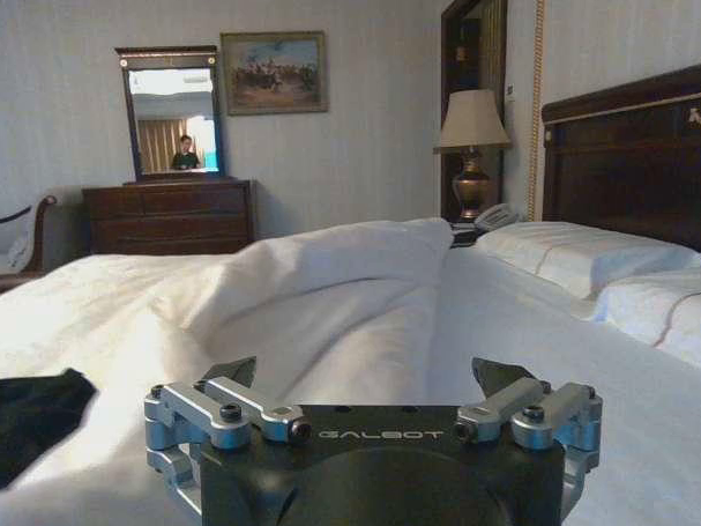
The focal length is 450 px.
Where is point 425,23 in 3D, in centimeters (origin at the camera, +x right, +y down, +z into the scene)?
(59.5, -189.4, 356.7)

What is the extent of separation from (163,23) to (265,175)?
133.9 cm

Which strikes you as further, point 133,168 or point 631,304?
point 133,168

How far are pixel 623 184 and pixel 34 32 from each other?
3.959 meters

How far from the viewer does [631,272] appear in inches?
49.78

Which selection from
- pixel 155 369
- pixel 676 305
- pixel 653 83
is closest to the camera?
pixel 155 369

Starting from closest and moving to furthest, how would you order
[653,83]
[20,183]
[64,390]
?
1. [64,390]
2. [653,83]
3. [20,183]

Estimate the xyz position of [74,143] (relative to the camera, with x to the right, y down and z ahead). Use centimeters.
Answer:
(-214.4, -92.5, 345.5)

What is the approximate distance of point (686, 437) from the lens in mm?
620

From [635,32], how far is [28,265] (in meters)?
3.494

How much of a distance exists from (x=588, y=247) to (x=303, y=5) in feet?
9.881

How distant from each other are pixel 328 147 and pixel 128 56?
5.362 feet

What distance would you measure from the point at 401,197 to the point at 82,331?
3.097 meters

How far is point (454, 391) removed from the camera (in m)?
0.765

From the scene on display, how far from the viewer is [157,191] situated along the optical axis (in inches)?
124.07

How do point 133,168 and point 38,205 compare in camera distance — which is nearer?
point 38,205

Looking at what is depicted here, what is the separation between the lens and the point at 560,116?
1.949 metres

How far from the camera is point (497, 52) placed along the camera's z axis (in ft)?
8.551

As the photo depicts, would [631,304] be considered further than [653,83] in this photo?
No

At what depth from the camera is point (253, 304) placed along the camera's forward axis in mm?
608

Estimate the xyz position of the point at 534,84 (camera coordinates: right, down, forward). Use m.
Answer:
(0.914, -0.886, 2.251)

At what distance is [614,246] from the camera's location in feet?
4.550

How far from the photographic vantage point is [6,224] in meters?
3.445
